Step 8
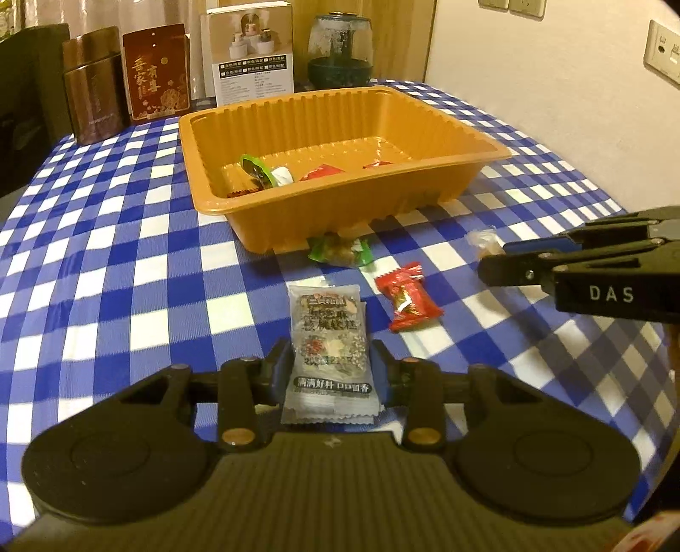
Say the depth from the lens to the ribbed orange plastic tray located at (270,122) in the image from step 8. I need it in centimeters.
About 33.1 cm
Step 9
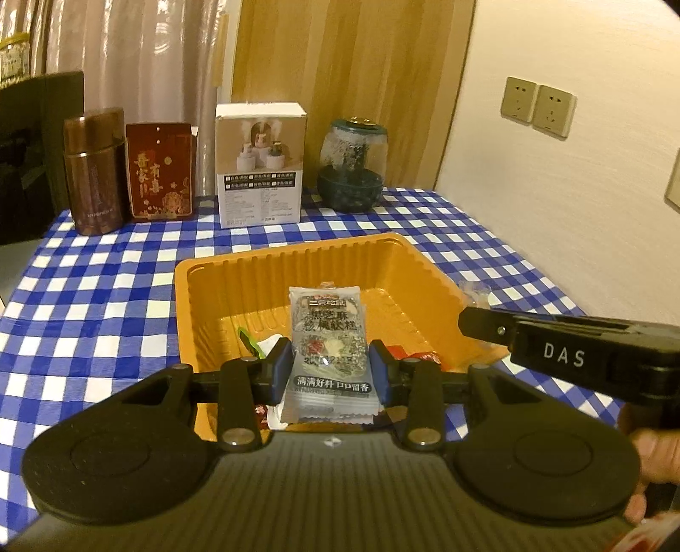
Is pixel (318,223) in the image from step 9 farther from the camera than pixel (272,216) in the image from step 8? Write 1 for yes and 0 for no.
1
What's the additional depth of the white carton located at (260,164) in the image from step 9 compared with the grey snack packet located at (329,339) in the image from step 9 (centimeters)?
About 29.8 cm
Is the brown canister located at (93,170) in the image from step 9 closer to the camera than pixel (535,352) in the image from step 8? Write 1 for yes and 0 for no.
0
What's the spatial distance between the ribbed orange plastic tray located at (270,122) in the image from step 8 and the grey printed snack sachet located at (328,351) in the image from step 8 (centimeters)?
About 28.5 cm
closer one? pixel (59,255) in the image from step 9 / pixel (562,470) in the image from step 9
Pixel (562,470) in the image from step 9
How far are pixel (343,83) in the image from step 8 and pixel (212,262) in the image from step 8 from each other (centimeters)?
About 46.7 cm
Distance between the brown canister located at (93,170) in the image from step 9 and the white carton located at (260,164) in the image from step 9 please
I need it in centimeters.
About 26.6 cm
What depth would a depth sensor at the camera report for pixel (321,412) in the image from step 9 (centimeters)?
About 13.1 cm
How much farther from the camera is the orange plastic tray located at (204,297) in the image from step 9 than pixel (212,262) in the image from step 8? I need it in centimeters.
8.9 cm
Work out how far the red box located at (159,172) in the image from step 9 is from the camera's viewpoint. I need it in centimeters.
About 42.7 cm
